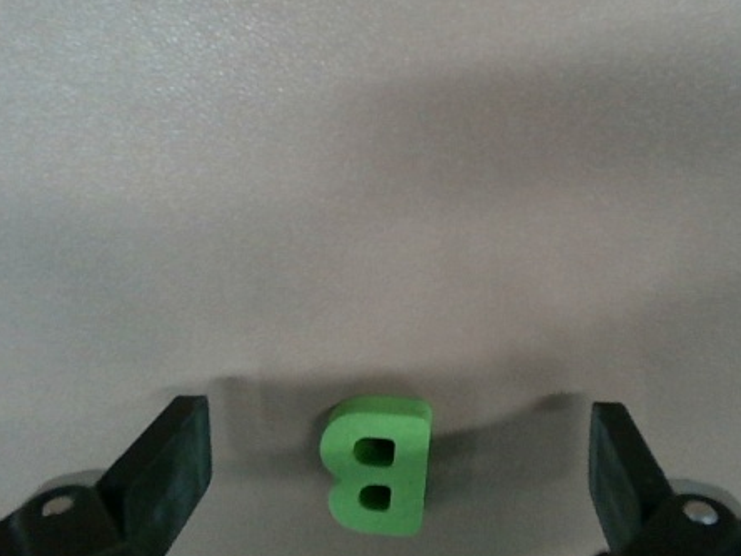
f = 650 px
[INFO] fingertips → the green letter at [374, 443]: 1.2 centimetres
